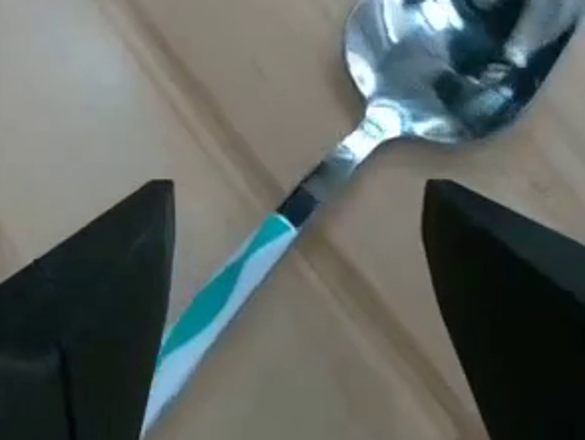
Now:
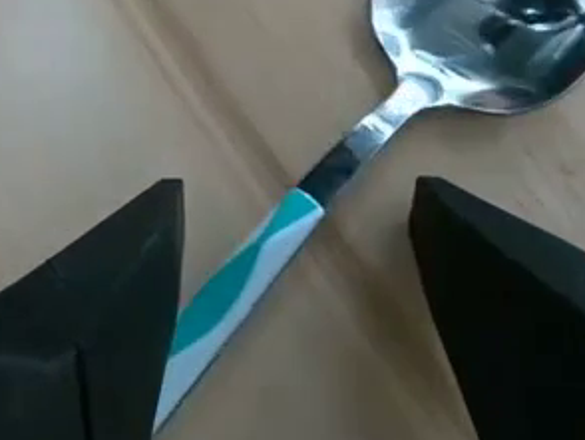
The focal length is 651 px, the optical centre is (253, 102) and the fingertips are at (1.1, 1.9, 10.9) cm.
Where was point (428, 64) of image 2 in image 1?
[391, 101]
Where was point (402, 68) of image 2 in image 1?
[370, 102]
